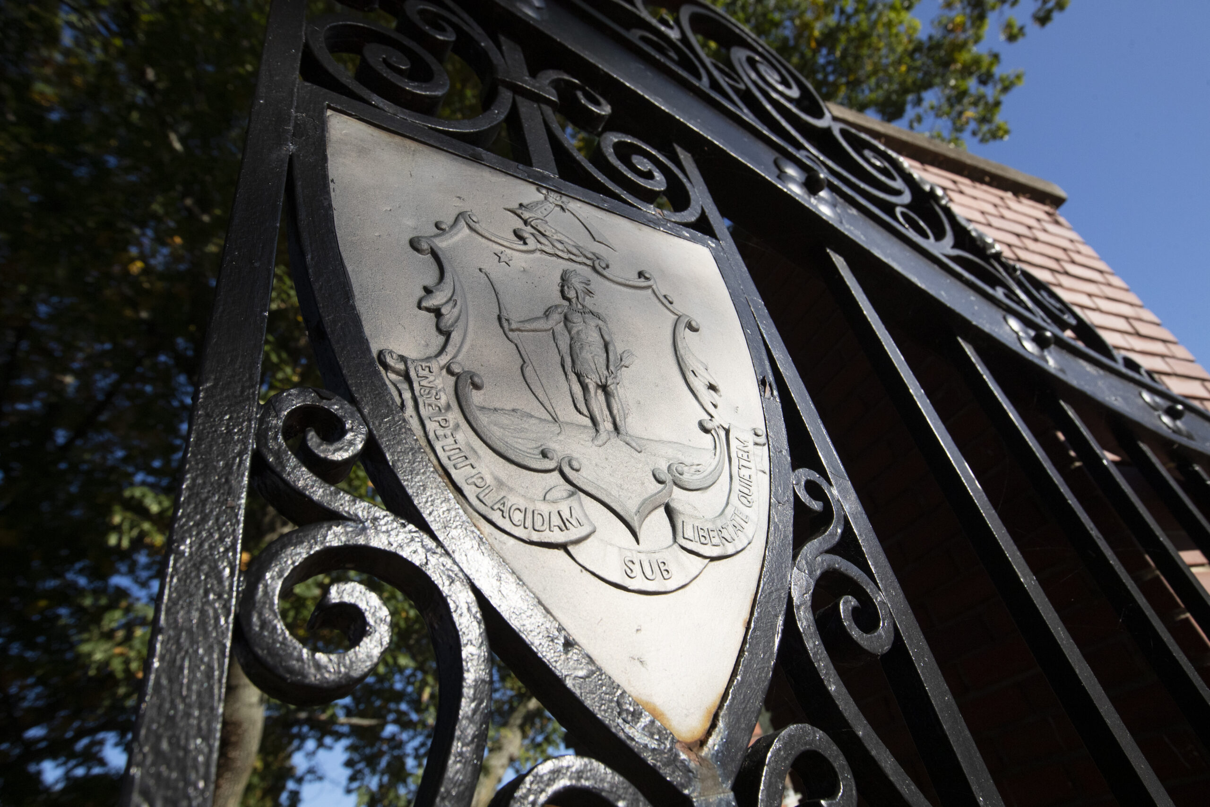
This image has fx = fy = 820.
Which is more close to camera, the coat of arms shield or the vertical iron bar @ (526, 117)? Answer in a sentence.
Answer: For the coat of arms shield versus the vertical iron bar @ (526, 117), closer to the camera is the coat of arms shield.
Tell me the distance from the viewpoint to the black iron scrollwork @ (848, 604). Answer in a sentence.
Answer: The black iron scrollwork @ (848, 604) appears at a camera distance of 688 mm.
